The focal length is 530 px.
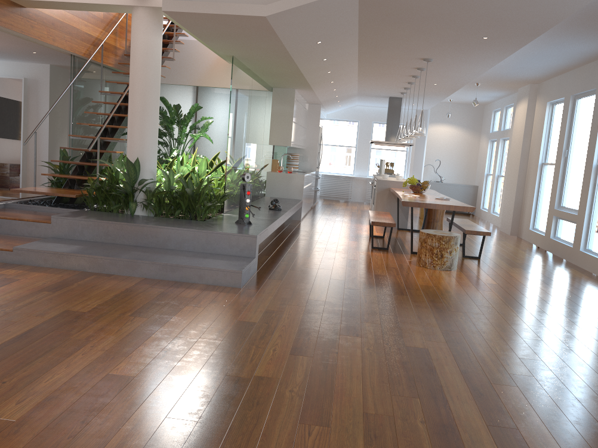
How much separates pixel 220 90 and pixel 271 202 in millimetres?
3576

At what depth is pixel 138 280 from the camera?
14.9 feet

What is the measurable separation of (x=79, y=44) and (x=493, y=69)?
611 centimetres

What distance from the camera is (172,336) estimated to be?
3.28 meters

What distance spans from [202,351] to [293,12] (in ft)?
9.48

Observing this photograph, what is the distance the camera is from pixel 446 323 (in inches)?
158

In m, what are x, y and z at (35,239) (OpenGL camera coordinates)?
(-2.61, -0.15, -5.24)

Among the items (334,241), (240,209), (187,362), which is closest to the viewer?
(187,362)

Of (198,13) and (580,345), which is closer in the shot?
(580,345)

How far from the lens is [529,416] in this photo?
2.60 m

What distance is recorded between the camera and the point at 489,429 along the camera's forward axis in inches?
95.9

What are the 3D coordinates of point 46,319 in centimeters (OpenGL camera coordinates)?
(-162, -61, -340)

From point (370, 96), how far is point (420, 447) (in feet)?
33.4

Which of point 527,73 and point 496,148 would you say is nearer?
point 527,73

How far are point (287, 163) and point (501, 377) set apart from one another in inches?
330

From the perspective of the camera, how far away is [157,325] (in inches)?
136

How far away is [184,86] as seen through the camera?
9990 millimetres

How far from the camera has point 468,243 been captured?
8.29 metres

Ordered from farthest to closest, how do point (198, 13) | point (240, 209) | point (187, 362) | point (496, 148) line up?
point (496, 148) > point (240, 209) > point (198, 13) > point (187, 362)

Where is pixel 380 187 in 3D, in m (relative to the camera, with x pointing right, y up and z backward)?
(1.44, 0.66, -9.39)

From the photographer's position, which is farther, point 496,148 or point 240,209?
point 496,148

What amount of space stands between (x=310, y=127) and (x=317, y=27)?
6.56m

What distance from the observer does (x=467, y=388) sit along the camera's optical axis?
9.39ft
